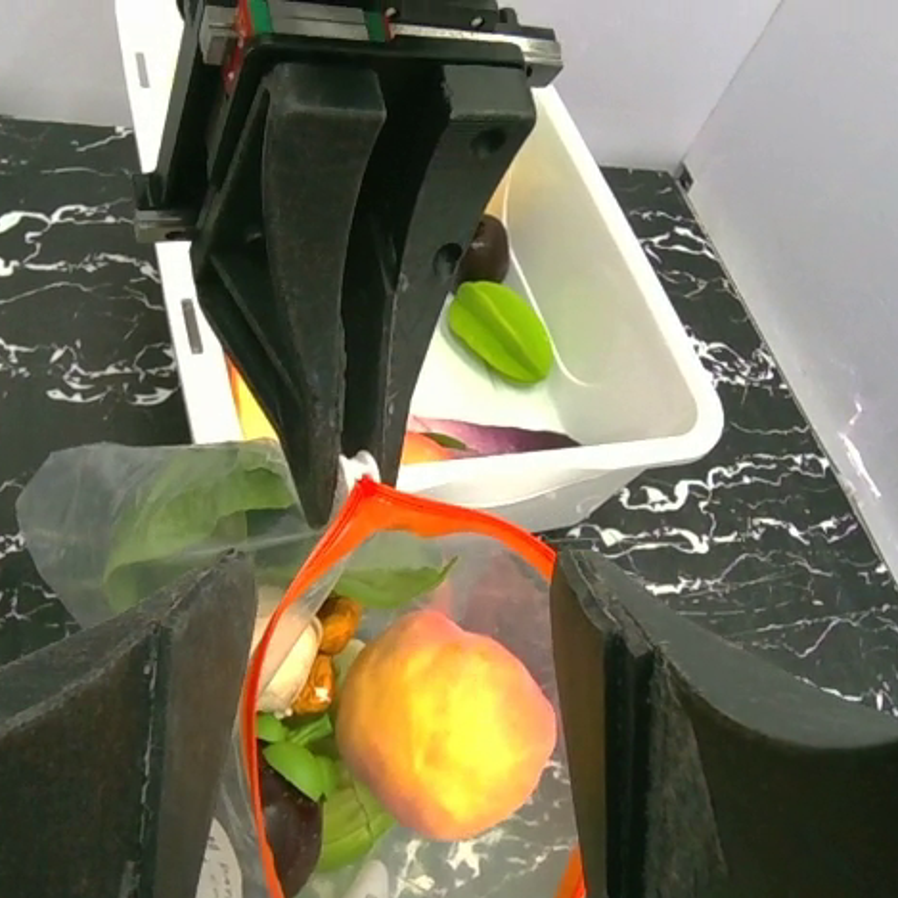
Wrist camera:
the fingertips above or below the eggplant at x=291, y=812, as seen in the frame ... above
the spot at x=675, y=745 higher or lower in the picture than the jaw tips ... lower
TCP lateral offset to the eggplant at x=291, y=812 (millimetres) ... left 43
